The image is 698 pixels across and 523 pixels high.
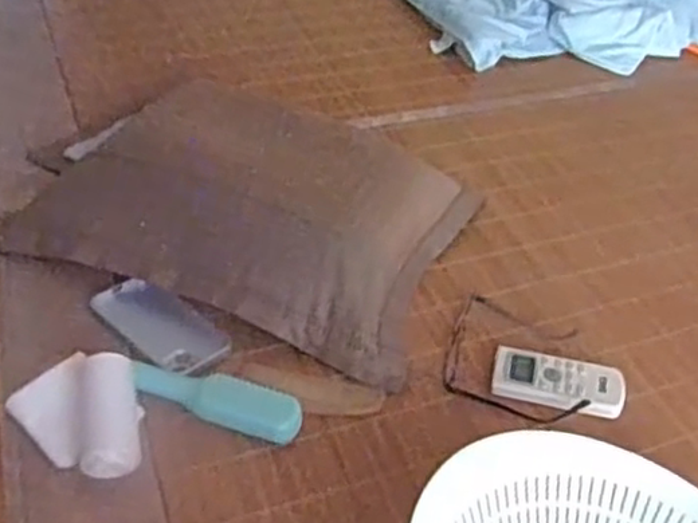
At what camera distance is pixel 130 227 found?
2.936ft

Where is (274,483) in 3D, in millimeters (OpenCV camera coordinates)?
(-63, 187, 700)

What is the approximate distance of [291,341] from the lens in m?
0.813

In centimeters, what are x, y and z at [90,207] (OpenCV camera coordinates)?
(-27.9, -5.9, 90.6)

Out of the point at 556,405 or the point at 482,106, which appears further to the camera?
the point at 482,106

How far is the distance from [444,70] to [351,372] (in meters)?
0.735

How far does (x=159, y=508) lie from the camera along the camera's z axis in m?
0.671

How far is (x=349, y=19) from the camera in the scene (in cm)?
155.3

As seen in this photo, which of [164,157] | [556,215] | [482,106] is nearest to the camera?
[164,157]

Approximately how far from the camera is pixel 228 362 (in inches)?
31.44

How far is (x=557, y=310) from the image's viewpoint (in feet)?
2.905

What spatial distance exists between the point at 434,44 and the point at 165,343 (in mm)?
856

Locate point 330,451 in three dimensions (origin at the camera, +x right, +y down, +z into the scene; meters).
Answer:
(-0.016, 0.168, 0.730)

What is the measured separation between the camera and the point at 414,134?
1.194m

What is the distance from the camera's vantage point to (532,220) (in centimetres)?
102.6

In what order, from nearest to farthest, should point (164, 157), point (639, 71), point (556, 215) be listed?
point (164, 157) → point (556, 215) → point (639, 71)

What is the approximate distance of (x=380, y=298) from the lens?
2.749ft

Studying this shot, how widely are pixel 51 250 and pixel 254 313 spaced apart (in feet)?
0.780

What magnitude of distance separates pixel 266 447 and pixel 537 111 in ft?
2.543

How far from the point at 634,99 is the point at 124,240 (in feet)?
2.876

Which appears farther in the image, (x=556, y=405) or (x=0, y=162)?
(x=0, y=162)

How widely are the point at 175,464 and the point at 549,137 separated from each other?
2.520 feet
